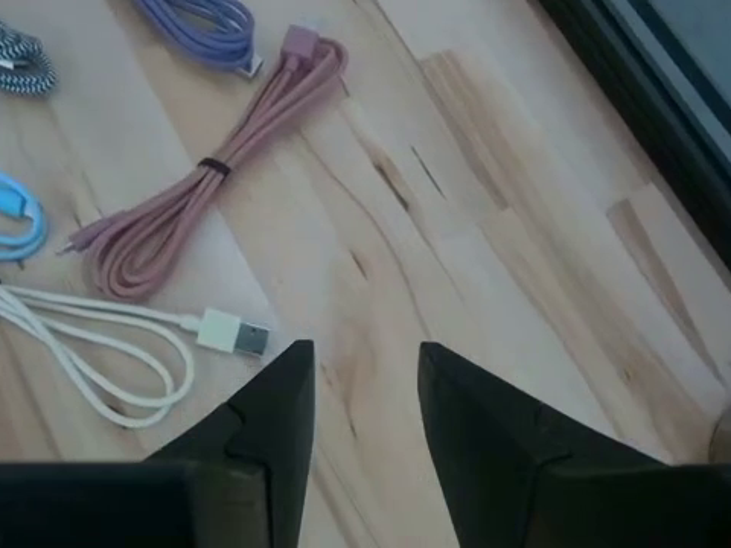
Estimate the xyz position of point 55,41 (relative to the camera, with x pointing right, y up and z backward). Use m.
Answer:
(-0.143, 0.107, -0.219)

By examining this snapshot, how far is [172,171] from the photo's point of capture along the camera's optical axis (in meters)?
0.218

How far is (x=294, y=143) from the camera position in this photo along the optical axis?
23.8 centimetres

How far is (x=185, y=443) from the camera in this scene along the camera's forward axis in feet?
0.206

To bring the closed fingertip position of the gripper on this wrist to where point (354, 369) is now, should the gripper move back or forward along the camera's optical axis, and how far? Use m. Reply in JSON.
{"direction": "forward", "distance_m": 0.107}

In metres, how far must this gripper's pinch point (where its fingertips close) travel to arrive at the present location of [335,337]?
0.110

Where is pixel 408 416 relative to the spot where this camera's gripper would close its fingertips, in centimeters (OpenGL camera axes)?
(1.7, -4.2, -10.8)

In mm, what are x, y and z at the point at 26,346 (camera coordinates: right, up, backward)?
(-132, -28, -184)

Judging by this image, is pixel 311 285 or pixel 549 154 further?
pixel 549 154

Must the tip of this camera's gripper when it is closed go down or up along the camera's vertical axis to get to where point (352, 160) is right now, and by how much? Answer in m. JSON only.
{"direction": "up", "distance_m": 0.074}

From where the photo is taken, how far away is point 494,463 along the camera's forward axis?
72 millimetres

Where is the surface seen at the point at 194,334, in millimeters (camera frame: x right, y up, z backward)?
(-71, -25, -203)

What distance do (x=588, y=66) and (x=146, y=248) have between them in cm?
26.1

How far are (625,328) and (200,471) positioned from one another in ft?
0.863

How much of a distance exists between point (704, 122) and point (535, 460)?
0.292m

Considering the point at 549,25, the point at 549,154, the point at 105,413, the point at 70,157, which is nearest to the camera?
the point at 105,413

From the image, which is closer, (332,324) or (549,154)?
(332,324)

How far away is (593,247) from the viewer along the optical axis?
0.266m

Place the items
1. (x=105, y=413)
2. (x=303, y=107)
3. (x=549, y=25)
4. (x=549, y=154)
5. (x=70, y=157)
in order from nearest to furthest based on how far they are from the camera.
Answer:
(x=105, y=413), (x=70, y=157), (x=303, y=107), (x=549, y=154), (x=549, y=25)

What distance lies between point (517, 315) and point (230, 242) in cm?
13.8

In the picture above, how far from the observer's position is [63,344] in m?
0.186

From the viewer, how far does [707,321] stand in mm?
272

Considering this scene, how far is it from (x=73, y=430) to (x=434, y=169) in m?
0.197

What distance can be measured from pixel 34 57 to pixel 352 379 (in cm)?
19.7

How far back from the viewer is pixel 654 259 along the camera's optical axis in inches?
10.80

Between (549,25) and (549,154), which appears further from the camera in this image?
(549,25)

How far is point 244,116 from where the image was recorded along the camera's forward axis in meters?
0.230
